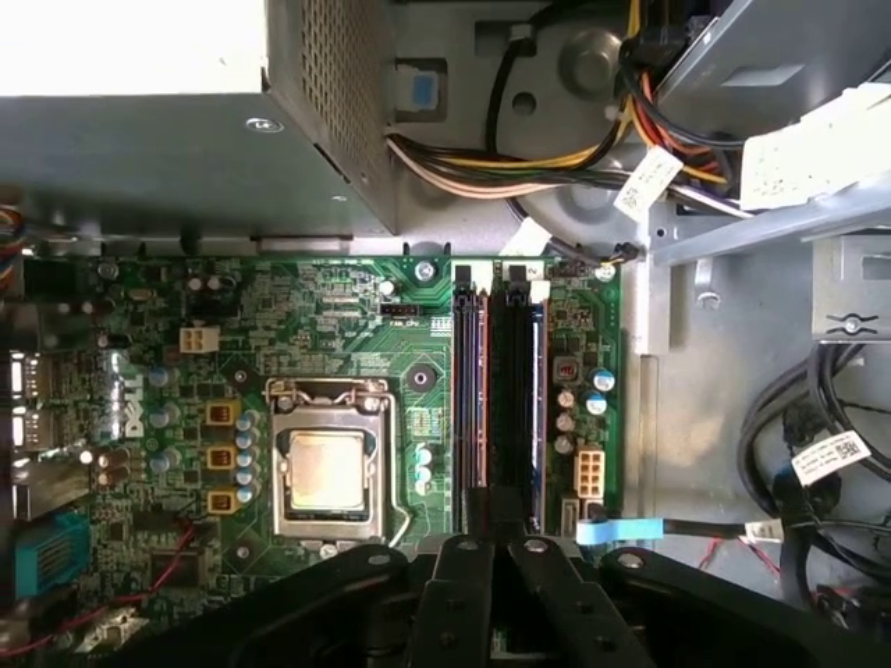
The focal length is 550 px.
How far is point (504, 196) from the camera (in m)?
0.224
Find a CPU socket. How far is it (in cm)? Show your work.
Pixel: (332, 425)
Opposite edges: (331, 380), (331, 540)
Span in the image = 540 − 380 = 160 px
Physical span ≈ 6.6 cm
Distance = focal length × physical span ÷ span in the image = 550 × 6.6 ÷ 160 = 22.7 cm
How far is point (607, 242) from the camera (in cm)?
22.9
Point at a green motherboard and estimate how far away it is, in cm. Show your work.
Pixel: (255, 402)
Opposite edges: (25, 443), (620, 443)
Span in the image = 620 − 25 = 595 px
Physical span ≈ 24.6 cm
Distance = focal length × physical span ÷ span in the image = 550 × 24.6 ÷ 595 = 22.7 cm
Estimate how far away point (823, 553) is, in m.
0.221
